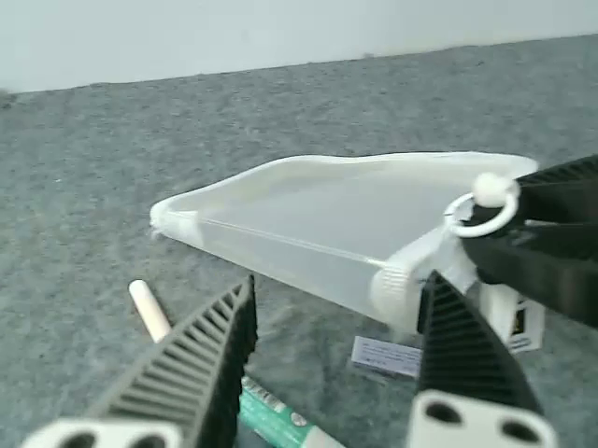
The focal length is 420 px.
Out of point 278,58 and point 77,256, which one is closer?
point 77,256

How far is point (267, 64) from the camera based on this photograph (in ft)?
1.60

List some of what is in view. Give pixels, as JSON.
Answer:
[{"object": "pouch", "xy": [321, 225]}]

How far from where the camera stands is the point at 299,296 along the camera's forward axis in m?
0.28

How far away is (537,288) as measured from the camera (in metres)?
0.12

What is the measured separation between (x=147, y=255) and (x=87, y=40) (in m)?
0.27

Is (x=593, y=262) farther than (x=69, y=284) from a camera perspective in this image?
No

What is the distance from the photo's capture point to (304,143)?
1.262ft

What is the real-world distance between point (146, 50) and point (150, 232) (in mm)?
242

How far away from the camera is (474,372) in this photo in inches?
3.23

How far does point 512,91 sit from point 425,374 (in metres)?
0.45

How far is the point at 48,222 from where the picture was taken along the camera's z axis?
31.5 centimetres

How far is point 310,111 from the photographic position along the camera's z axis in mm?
419

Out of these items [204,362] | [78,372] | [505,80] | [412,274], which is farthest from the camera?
[505,80]

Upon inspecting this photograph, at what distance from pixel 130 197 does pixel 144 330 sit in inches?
4.75

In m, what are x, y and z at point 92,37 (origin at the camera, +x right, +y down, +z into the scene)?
(-0.210, -0.192, 0.431)

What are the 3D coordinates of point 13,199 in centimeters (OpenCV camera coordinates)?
(-22.1, -2.1, 32.9)

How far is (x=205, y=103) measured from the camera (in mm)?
423
